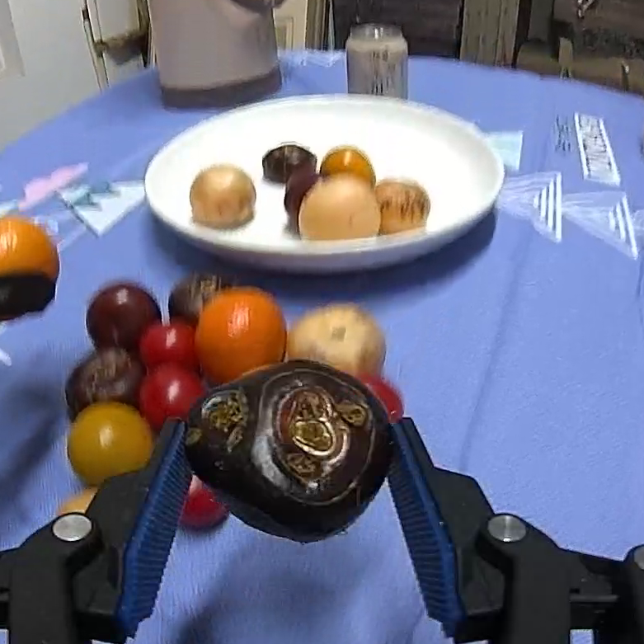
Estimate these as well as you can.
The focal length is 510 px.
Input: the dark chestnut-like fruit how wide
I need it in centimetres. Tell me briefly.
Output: Roughly 4.2 centimeters.
